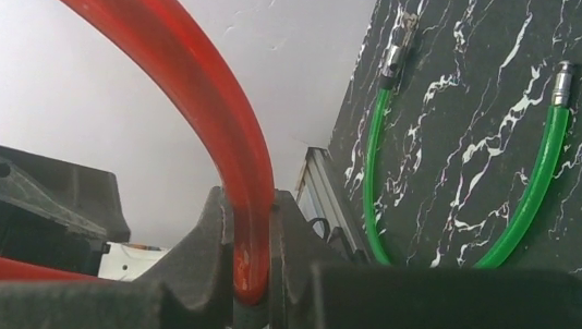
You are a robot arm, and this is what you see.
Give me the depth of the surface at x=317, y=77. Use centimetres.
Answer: 82.2 cm.
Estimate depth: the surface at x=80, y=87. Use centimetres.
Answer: 77.2 cm.
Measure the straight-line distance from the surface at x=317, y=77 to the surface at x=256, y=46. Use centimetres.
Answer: 12.1 cm.
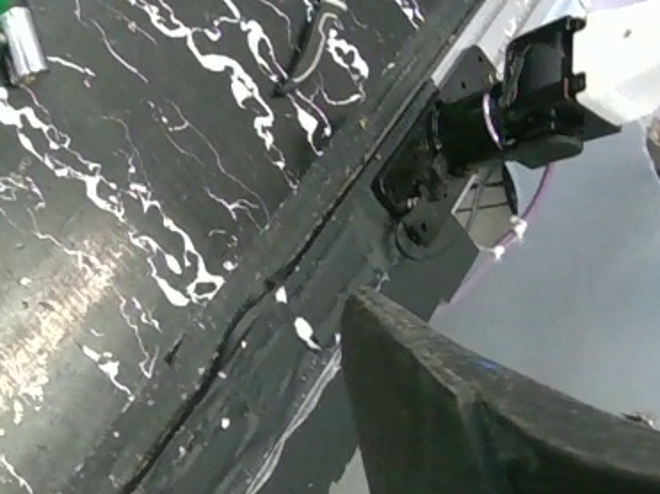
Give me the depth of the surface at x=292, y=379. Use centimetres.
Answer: 53.7 cm.
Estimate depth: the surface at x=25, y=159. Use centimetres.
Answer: 42.9 cm.
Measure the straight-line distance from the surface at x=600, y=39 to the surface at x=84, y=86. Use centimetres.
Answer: 33.9 cm.
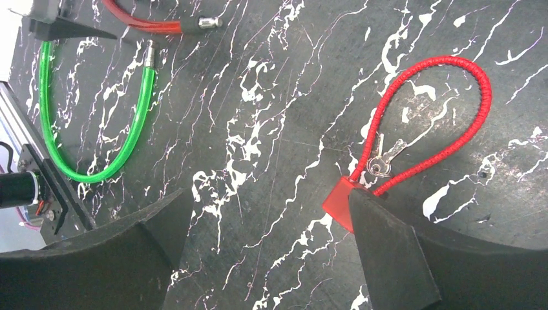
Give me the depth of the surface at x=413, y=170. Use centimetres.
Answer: 19.3 cm.
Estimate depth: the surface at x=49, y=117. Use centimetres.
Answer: 50.4 cm.
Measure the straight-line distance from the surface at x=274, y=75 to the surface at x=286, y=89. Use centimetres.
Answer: 1.9 cm.
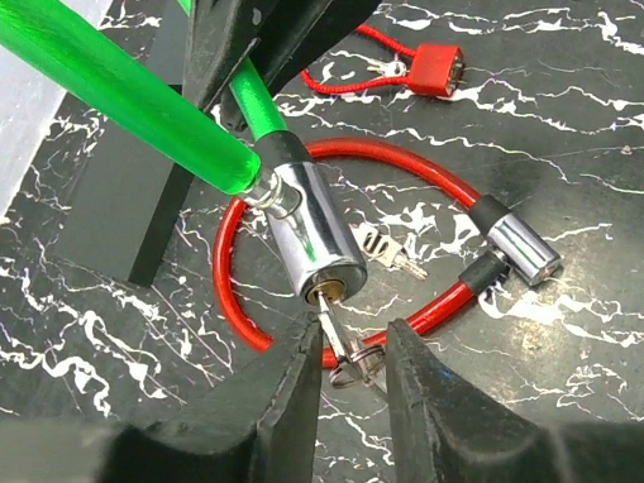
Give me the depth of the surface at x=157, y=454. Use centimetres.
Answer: 4.2 cm.
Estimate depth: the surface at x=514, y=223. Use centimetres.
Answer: 32.0 cm.
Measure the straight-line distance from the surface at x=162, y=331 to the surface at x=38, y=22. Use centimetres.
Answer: 37.1 cm.
